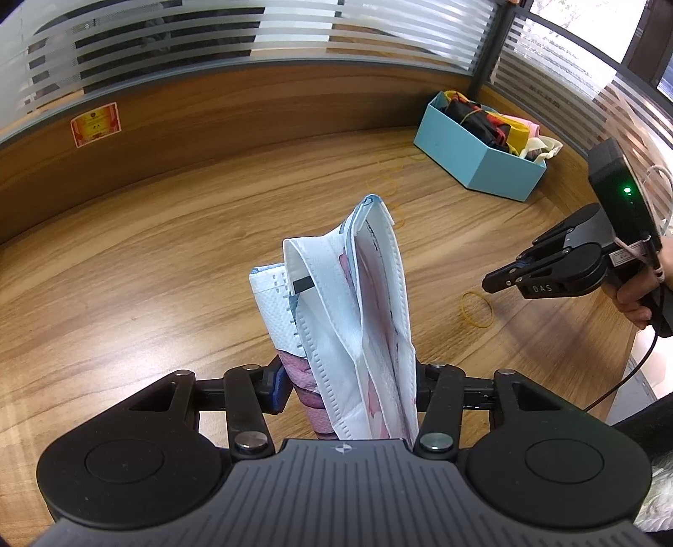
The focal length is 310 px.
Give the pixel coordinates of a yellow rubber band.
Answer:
(476, 309)

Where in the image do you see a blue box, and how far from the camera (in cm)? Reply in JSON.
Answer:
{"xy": [475, 164], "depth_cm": 44.7}

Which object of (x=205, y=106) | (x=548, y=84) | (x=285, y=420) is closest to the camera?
(x=285, y=420)

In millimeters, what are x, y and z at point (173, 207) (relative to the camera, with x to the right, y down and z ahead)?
(-205, -83, 333)

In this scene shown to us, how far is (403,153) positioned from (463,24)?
0.334 metres

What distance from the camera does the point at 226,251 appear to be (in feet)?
1.020

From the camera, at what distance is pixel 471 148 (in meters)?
0.440

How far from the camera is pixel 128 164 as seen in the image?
0.320m

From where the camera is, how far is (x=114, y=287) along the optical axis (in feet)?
0.838

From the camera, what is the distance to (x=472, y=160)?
1.468 feet

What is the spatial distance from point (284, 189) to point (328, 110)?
0.593 ft

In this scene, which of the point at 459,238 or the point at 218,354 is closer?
the point at 218,354

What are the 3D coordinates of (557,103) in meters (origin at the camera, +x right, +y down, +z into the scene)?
(0.442, -0.358, 0.463)

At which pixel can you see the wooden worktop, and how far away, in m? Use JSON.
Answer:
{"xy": [147, 261], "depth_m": 0.282}

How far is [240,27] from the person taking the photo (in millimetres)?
286

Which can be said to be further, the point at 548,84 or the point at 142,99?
the point at 548,84

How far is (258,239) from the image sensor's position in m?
0.329

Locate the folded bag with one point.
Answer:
(336,319)

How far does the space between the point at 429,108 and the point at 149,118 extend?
430mm

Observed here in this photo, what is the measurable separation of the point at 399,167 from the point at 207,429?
445 mm

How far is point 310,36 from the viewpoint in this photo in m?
0.350
